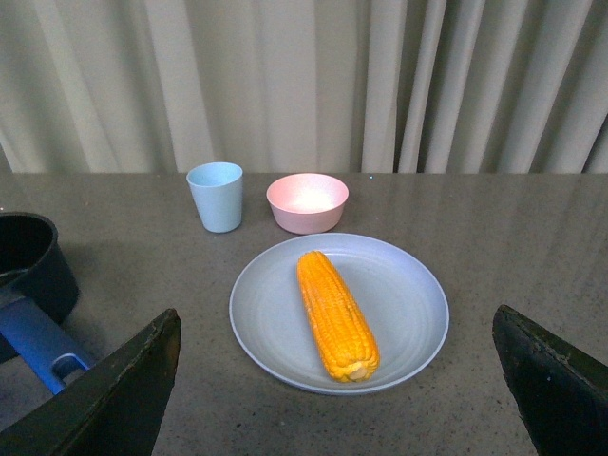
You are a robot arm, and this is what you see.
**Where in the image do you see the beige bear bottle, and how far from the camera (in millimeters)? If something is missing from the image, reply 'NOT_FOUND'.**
NOT_FOUND

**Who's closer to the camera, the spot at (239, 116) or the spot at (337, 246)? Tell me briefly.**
Should be the spot at (337, 246).

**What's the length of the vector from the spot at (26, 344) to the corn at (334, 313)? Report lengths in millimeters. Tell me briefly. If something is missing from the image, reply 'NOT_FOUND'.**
About 249 mm apart.

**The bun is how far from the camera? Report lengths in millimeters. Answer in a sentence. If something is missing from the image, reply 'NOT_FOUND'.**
NOT_FOUND

